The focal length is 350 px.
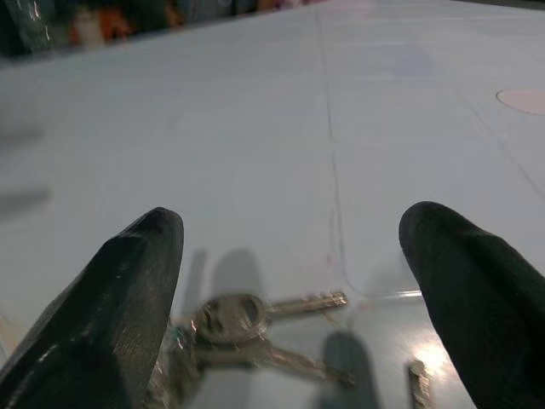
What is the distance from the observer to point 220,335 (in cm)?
11.8

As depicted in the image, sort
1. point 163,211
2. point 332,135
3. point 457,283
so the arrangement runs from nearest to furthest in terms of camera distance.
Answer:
point 457,283 < point 163,211 < point 332,135

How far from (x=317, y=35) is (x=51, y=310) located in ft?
1.321

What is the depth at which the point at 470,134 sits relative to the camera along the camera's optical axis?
0.228m

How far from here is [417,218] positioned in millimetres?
95

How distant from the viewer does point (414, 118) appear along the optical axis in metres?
0.243

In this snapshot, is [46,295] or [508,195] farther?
[508,195]

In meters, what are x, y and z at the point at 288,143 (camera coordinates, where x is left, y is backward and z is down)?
(-0.010, -0.213, -0.034)

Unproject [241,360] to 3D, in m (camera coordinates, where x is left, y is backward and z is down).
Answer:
(0.010, -0.113, 0.053)

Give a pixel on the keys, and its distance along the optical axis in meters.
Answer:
[239, 336], 0.118 meters

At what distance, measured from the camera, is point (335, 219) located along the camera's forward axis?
16.4cm

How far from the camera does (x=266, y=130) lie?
0.734ft

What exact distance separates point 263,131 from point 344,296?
12.6cm

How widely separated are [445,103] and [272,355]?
0.234 meters

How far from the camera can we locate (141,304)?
6.8 centimetres

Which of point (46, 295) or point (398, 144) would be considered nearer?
point (46, 295)

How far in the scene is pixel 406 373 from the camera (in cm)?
11.0

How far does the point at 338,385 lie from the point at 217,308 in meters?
0.048
